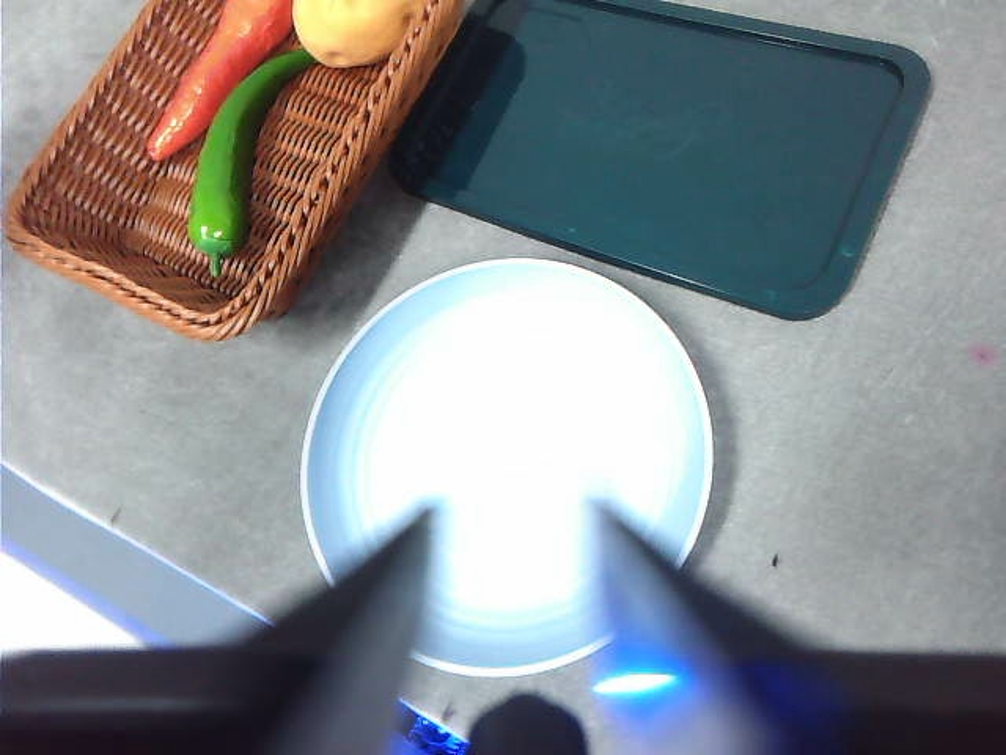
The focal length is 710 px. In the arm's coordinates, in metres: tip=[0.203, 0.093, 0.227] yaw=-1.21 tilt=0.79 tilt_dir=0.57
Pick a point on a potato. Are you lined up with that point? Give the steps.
Potato: at (348, 32)
Going straight down, the gripper lands at: (609, 628)
Error right in the picture: about -0.130 m
Error up in the picture: about 0.314 m
Picture right, in the arm's axes = (cos(yaw), sin(yaw)) = (cos(-1.21), sin(-1.21)) = (0.353, -0.936)
Picture up, in the arm's axes = (-sin(yaw), cos(yaw)) = (0.936, 0.353)
Move = error right * picture right + error up * picture up = -0.130 * (0.353, -0.936) + 0.314 * (0.936, 0.353) = (0.248, 0.233) m
New position = tip + move = (0.203, 0.093) + (0.248, 0.233) = (0.451, 0.326) m
Length of the move = sqrt(0.248^2 + 0.233^2) = 0.340 m
Lined up (within 0.02 m)? 0.340 >= 0.02, so no
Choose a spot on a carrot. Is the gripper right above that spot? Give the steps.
Carrot: at (253, 27)
Going straight down, the gripper lands at: (609, 628)
Error right in the picture: about -0.196 m
Error up in the picture: about 0.341 m
Picture right, in the arm's axes = (cos(yaw), sin(yaw)) = (cos(-1.21), sin(-1.21)) = (0.353, -0.936)
Picture up, in the arm's axes = (-sin(yaw), cos(yaw)) = (0.936, 0.353)
Move = error right * picture right + error up * picture up = -0.196 * (0.353, -0.936) + 0.341 * (0.936, 0.353) = (0.250, 0.304) m
New position = tip + move = (0.203, 0.093) + (0.250, 0.304) = (0.453, 0.397) m
Length of the move = sqrt(0.250^2 + 0.304^2) = 0.394 m
Lined up (within 0.02 m)? 0.394 >= 0.02, so no
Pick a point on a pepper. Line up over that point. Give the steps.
Pepper: at (217, 213)
Going straight down, the gripper lands at: (609, 628)
Error right in the picture: about -0.204 m
Error up in the picture: about 0.215 m
Picture right, in the arm's axes = (cos(yaw), sin(yaw)) = (cos(-1.21), sin(-1.21)) = (0.353, -0.936)
Picture up, in the arm's axes = (-sin(yaw), cos(yaw)) = (0.936, 0.353)
Move = error right * picture right + error up * picture up = -0.204 * (0.353, -0.936) + 0.215 * (0.936, 0.353) = (0.129, 0.267) m
New position = tip + move = (0.203, 0.093) + (0.129, 0.267) = (0.332, 0.360) m
Length of the move = sqrt(0.129^2 + 0.267^2) = 0.297 m
Lined up before the move (within 0.02 m)? 0.297 >= 0.02, so no
